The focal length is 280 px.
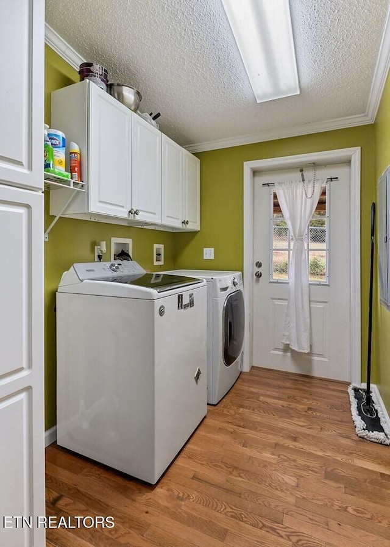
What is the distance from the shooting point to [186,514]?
1.26 meters

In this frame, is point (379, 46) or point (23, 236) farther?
point (379, 46)

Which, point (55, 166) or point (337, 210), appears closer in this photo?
point (55, 166)

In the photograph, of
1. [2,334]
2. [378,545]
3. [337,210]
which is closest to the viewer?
[2,334]

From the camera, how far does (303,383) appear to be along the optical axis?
8.44 ft

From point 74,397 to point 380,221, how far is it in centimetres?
234

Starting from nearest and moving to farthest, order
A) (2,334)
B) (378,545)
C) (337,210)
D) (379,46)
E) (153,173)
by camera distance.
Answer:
(2,334) < (378,545) < (379,46) < (153,173) < (337,210)

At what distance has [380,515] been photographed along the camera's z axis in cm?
125

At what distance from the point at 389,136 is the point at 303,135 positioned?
36.4 inches

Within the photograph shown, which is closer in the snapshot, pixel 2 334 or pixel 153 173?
pixel 2 334

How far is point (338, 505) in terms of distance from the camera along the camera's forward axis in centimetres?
130

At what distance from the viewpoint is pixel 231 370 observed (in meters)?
2.42

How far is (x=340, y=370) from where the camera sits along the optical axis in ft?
8.58

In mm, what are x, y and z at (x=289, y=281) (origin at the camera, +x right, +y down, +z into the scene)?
(922, 78, 2748)

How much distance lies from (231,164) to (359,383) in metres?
2.35

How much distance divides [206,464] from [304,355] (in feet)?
5.15

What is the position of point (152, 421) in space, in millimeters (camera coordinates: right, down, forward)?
(-210, 731, 1391)

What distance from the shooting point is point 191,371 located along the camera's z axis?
5.75 feet

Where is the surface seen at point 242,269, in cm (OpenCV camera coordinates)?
(47, -4, 281)

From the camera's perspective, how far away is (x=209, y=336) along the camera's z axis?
2170mm

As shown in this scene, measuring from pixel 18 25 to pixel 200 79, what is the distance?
1308 millimetres

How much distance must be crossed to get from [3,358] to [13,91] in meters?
0.79

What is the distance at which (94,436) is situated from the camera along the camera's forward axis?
5.10ft
